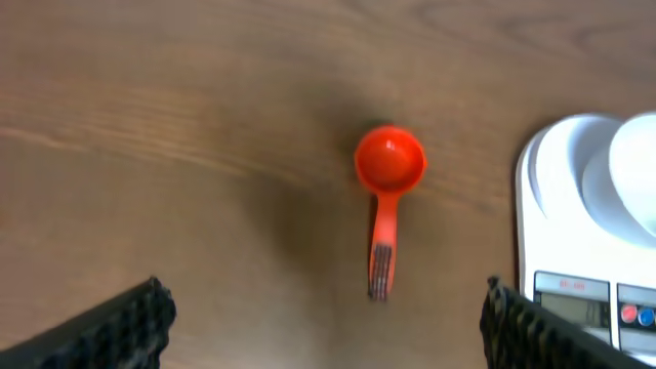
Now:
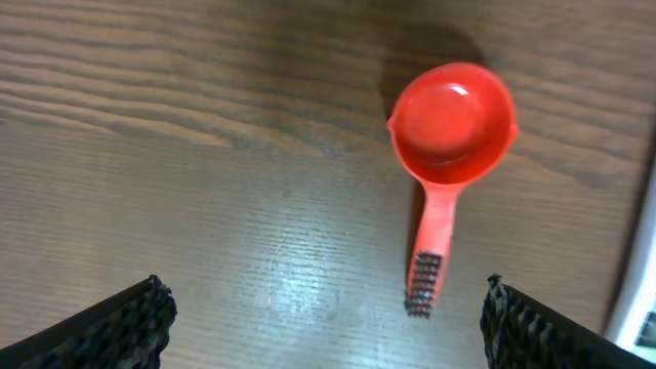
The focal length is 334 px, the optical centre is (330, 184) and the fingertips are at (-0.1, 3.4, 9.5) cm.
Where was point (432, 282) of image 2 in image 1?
[386, 269]
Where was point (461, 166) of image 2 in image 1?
[397, 184]
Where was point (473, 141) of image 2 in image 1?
[403, 172]
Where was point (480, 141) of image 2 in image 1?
[407, 172]
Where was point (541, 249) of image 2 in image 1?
[459, 250]
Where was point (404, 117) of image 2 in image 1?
[362, 153]
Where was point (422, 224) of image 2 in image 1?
[377, 223]
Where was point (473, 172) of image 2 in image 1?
[405, 187]
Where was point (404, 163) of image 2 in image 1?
[363, 179]
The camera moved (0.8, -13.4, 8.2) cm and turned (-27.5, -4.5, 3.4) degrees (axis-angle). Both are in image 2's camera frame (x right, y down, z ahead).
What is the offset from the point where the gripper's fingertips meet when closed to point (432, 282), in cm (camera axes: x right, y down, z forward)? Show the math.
Match in image 1: (386, 269)
Lens distortion: small
Without the rotation = (386, 269) rotated by (27.5, 4.5, -3.4) degrees = (414, 101)
Disparity in y = 101 - 282 = -181 px
Pixels from centre = 101 - 184 = -83 px
Depth = (focal length * move down - pixels from centre * move ahead) / disparity = (334 * (-13.4) - (-83) * 8.2) / (-181) = (-4475.6 - (-680.6)) / (-181) = -3795 / (-181) = 21.0 cm
Right of the camera = (x - centre x) * depth / focal length = (432 - 330) * 21.0 / 334 = 6.4 cm
Down from the camera = (y - centre y) * depth / focal length = (282 - 184) * 21.0 / 334 = 6.2 cm
Offset = (right, down, depth) - fingertips = (6.4, 6.2, 21.0) - (-0.1, 3.4, 9.5) = (6.5, 2.8, 11.5) cm
Would closing now pinch that exact spot? no
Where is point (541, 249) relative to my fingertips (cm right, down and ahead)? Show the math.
Match in image 1: (459, 250)
Lens distortion: small
Without the rotation = (459, 250) rotated by (27.5, 4.5, -3.4) degrees = (494, 76)
Disparity in y = 76 - 249 = -173 px
Pixels from centre = 76 - 184 = -108 px
Depth = (focal length * move down - pixels from centre * move ahead) / disparity = (334 * (-13.4) - (-108) * 8.2) / (-173) = (-4475.6 - (-885.6)) / (-173) = -3590 / (-173) = 20.8 cm
Right of the camera ~ 13.3 cm
Down from the camera ~ 4.1 cm
Offset = (right, down, depth) - fingertips = (13.3, 4.1, 20.8) - (-0.1, 3.4, 9.5) = (13.4, 0.7, 11.3) cm
Would closing now pinch that exact spot? no
